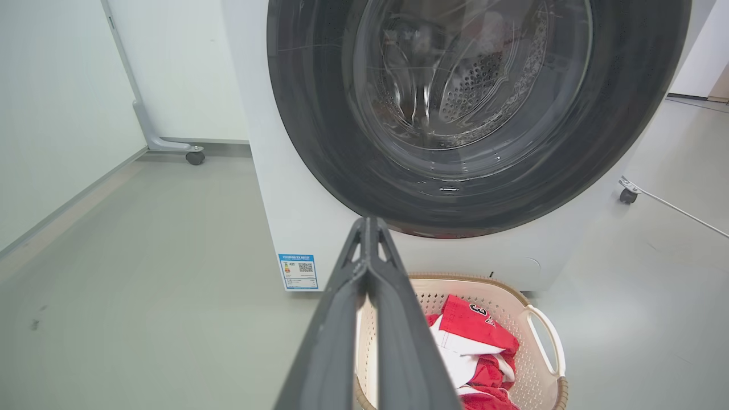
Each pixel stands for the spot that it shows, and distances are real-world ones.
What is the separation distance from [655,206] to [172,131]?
1830 millimetres

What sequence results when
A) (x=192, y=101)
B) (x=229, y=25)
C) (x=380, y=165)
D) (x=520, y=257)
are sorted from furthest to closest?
1. (x=192, y=101)
2. (x=520, y=257)
3. (x=380, y=165)
4. (x=229, y=25)

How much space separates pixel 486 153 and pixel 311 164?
26.8 cm

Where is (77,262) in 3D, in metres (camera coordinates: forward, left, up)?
(0.645, 0.713, -0.113)

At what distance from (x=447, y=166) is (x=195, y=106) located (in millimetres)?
954

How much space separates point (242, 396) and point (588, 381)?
0.63 metres

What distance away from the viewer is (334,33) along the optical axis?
0.31m

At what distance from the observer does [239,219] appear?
0.81 m

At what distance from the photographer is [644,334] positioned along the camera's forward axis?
587 millimetres

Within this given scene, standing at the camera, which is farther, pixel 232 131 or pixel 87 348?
pixel 232 131

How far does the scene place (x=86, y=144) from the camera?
0.71 metres

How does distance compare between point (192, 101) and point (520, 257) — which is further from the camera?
point (192, 101)

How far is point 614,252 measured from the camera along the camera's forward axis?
2.590ft

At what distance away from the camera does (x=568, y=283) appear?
69.0 centimetres

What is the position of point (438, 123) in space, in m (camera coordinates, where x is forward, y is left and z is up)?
(0.427, -0.110, 0.143)

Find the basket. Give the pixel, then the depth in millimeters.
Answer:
(495, 286), 489 millimeters

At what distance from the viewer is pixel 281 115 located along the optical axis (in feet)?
1.16

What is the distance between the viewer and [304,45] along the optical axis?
0.31m
